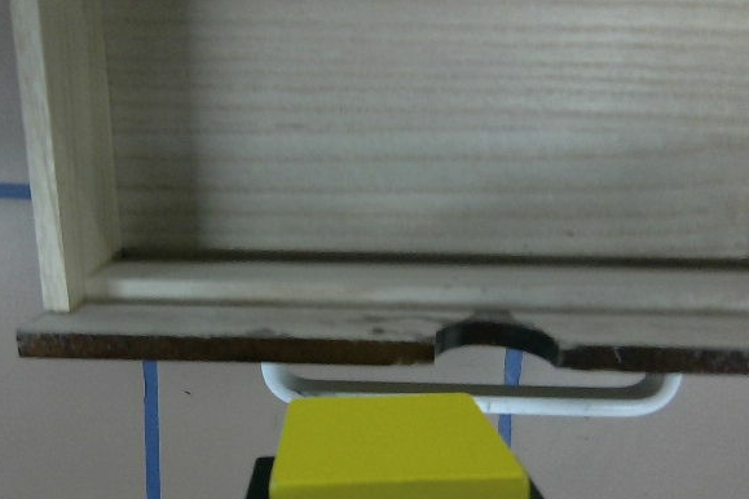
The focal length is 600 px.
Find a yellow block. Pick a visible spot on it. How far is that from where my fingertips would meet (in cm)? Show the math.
Where the fingertips would meet: pixel (384, 487), depth ≈ 16.0 cm
Yellow block: pixel (402, 489), depth ≈ 11.4 cm
Ahead = object depth − fingertip depth = 11.4 − 16.0 = -4.6 cm
Right of the fingertips ≈ 0.0 cm
Down from the fingertips ≈ -1.6 cm
Straight-line distance = √(ahead² + right² + down²) = √((-4.6)² + 0.0² + (-1.6)²) = 4.9 cm
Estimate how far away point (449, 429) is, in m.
0.14
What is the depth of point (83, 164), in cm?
24.2
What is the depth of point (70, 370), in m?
0.41
